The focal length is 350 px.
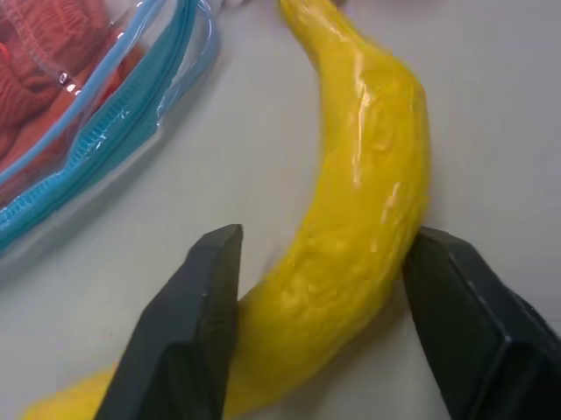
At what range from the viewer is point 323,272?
0.254ft

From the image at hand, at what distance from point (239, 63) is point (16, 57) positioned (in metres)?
0.111

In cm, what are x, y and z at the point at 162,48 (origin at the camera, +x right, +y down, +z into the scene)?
(-5.1, -7.1, 14.8)

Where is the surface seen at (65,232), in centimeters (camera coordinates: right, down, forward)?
(-10.5, 1.0, 16.6)

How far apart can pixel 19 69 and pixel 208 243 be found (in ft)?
0.523

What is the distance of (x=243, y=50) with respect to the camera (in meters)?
0.165

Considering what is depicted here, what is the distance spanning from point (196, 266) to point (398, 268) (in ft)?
0.146

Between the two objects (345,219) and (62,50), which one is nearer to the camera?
(345,219)

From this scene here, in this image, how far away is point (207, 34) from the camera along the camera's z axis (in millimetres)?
172

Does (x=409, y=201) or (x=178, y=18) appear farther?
(x=178, y=18)

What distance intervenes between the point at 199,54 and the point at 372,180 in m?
0.129

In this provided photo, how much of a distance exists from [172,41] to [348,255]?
5.04 inches

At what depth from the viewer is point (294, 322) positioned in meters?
0.078

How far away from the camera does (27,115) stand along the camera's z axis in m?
0.163

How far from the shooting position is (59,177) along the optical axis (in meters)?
0.146

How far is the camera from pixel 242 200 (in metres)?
0.136

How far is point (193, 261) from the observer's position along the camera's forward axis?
7.3cm

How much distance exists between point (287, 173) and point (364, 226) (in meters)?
0.060

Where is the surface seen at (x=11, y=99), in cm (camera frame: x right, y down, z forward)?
(-12.9, -5.4, 16.2)

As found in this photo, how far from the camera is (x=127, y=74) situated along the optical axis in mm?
156

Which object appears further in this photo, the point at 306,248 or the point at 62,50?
the point at 62,50
